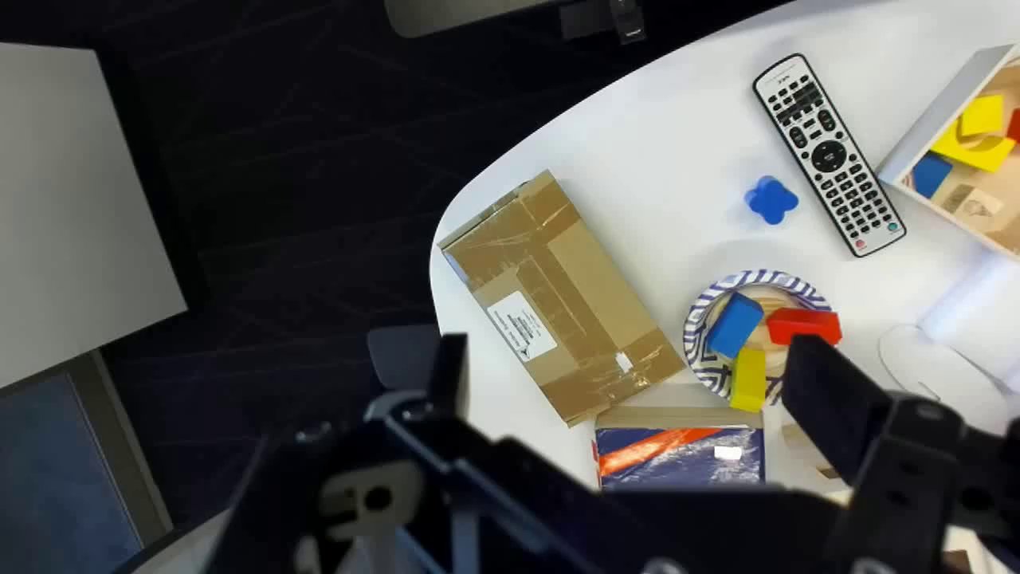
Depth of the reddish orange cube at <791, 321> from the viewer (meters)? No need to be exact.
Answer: 0.59 meters.
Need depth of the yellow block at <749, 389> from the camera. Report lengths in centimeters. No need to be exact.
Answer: 60 centimeters, roughly.
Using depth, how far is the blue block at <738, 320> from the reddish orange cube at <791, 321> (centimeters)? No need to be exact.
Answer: They're about 5 centimeters apart.
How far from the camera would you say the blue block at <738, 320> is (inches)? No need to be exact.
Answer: It's about 24 inches away.
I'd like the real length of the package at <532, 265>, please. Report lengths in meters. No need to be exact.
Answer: Best guess, 0.26 meters.
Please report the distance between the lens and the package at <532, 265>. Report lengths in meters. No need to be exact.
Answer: Roughly 0.62 meters from the viewpoint.
